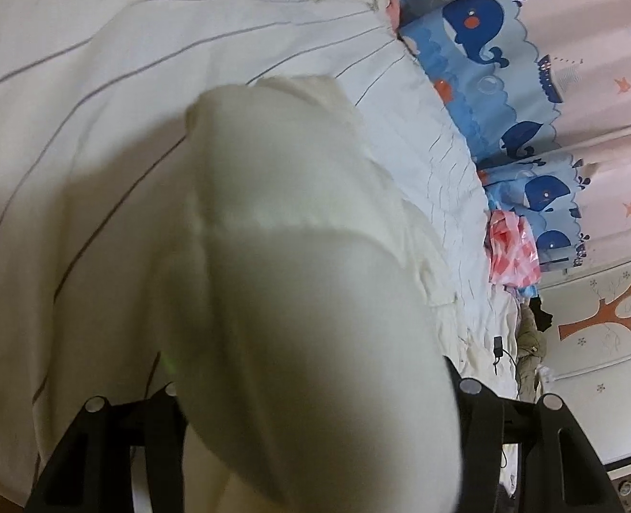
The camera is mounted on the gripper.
Operator: The pink-red cloth at (513, 253) and the spot at (286, 42): which of them is farther from the lens?
Robot: the pink-red cloth at (513, 253)
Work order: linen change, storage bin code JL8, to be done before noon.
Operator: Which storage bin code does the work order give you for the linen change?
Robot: The work order gives storage bin code JL8.
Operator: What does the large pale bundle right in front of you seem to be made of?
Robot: It seems to be made of soft fabric.
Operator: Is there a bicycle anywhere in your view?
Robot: No, there is no bicycle in view.
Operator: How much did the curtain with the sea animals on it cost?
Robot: Can't tell from the photo.
